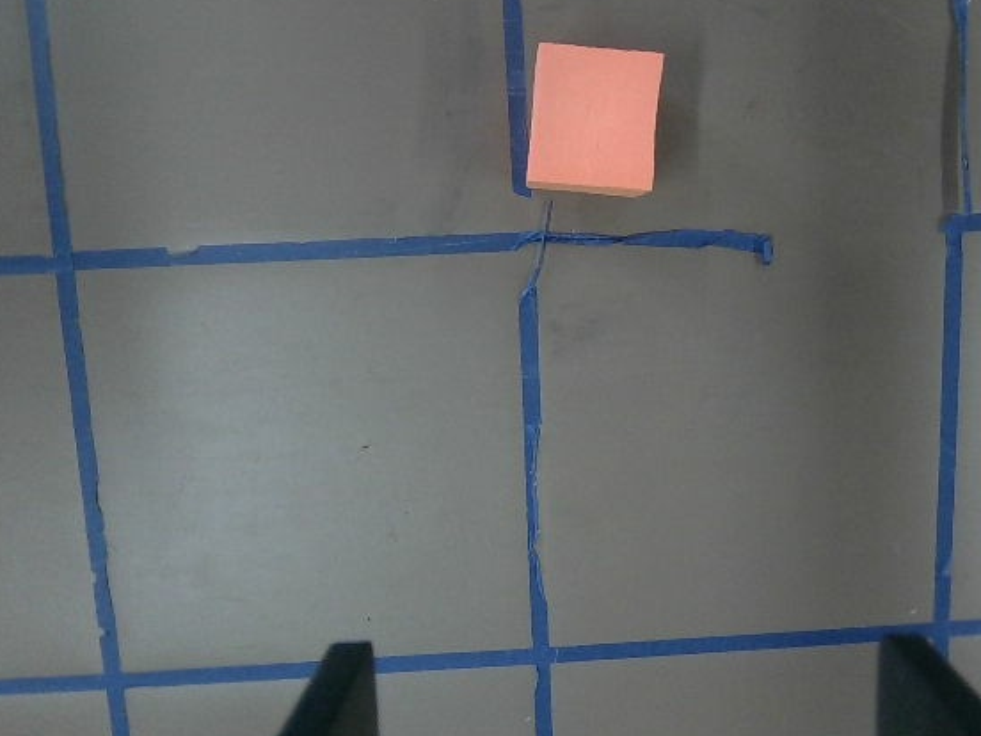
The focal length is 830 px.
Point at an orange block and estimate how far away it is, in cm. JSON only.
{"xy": [594, 95], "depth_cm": 37.9}
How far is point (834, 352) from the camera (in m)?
0.46
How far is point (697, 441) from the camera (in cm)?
46.6
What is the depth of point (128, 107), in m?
0.42
